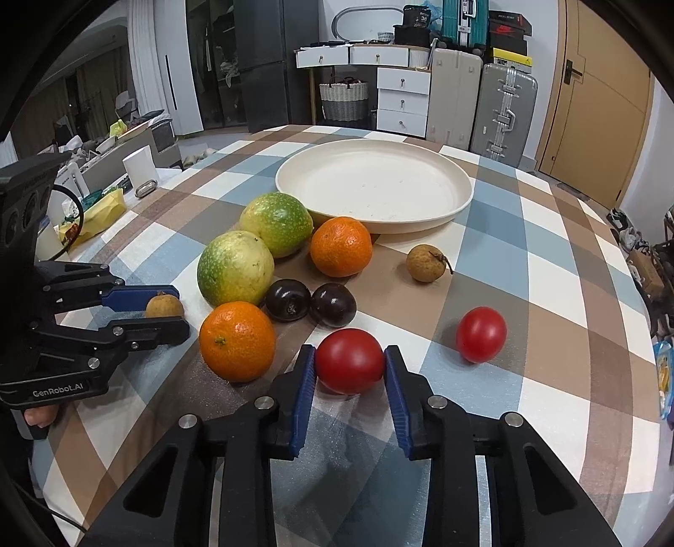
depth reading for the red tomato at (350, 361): 10.9 cm
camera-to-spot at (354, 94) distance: 155.6 cm
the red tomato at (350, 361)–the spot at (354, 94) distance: 210.8 cm
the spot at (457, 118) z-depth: 135.5 cm
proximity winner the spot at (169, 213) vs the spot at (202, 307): the spot at (202, 307)
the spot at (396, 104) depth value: 147.9 cm
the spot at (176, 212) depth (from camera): 25.9 cm
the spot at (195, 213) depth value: 25.4 cm
